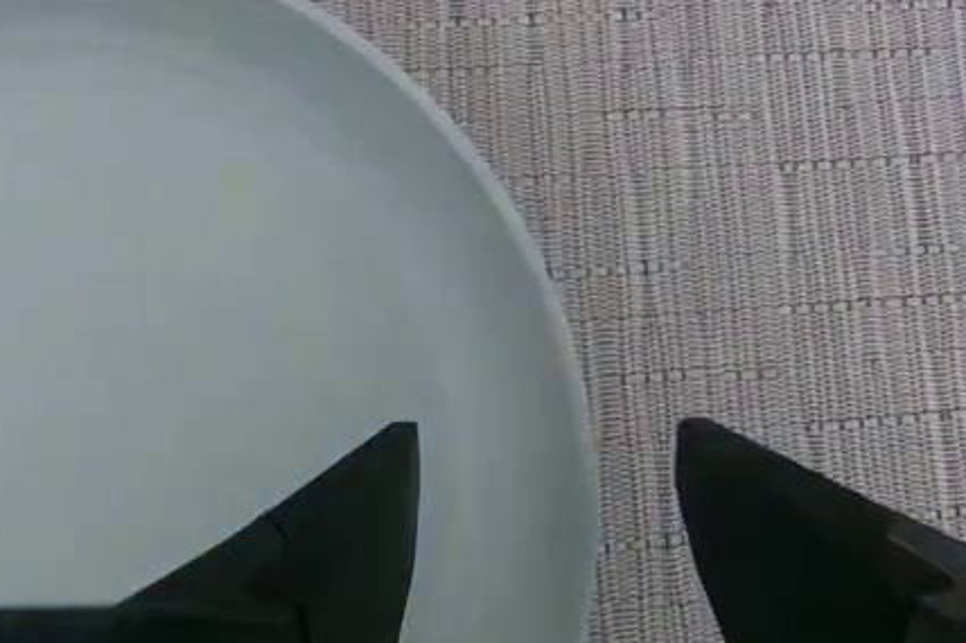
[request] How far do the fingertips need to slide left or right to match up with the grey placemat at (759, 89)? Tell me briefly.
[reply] Probably 51 mm to the right.
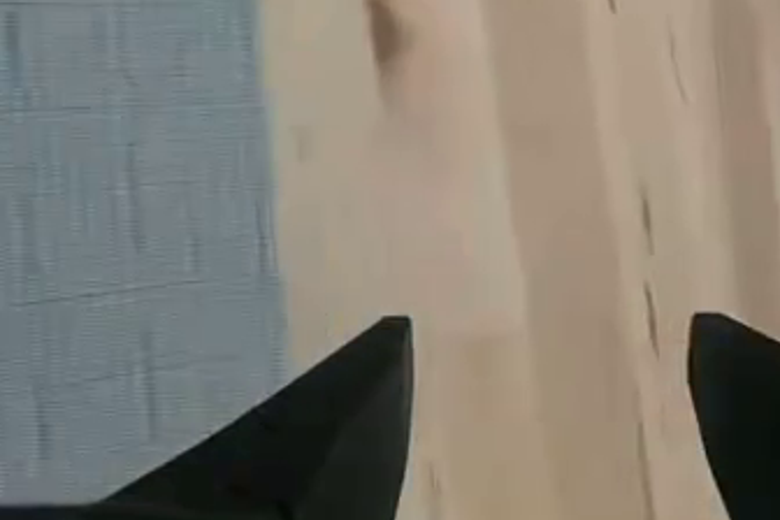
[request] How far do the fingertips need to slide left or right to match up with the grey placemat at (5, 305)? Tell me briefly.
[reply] Probably 144 mm to the left.
